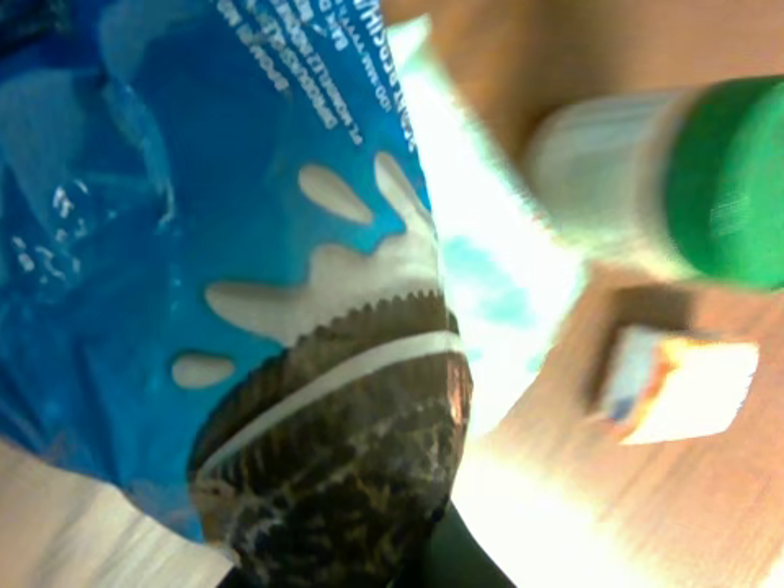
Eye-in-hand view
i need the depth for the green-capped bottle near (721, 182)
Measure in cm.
About 14.2 cm
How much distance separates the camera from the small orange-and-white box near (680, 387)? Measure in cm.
About 24.1 cm
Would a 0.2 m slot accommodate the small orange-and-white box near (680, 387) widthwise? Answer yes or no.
Yes
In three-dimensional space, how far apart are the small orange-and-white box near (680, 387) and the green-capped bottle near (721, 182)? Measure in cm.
About 13.4 cm
